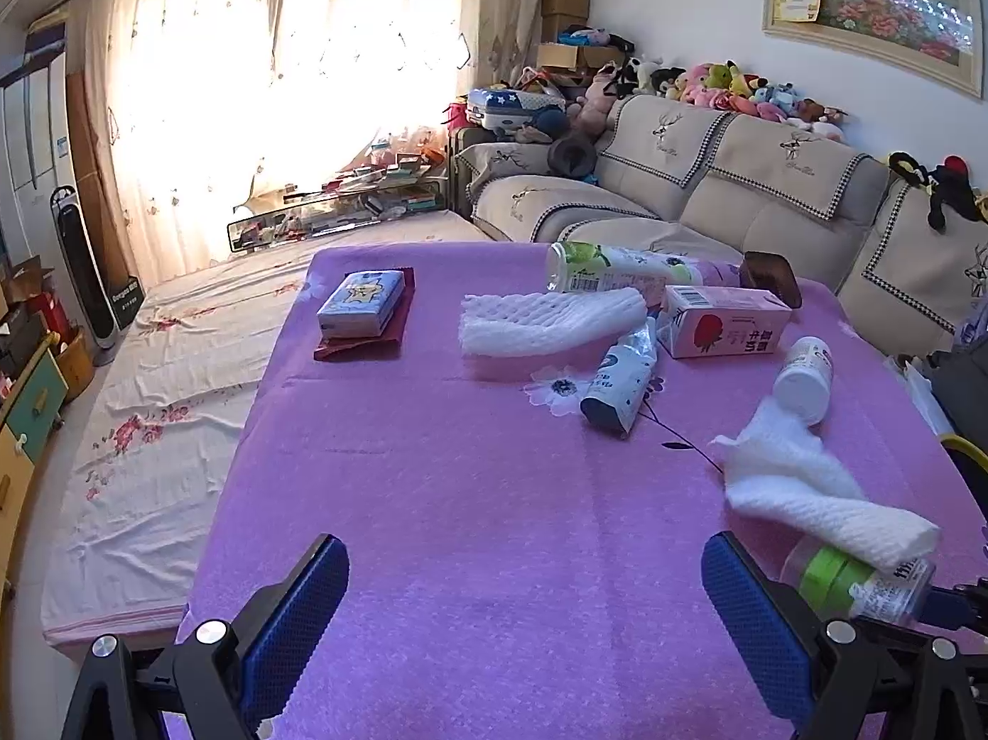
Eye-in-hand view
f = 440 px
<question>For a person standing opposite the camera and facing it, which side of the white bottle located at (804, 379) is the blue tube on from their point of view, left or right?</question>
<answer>right</answer>
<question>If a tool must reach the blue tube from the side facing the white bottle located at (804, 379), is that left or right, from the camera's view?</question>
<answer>right</answer>
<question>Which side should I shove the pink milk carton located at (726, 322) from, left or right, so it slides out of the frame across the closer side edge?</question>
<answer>left</answer>
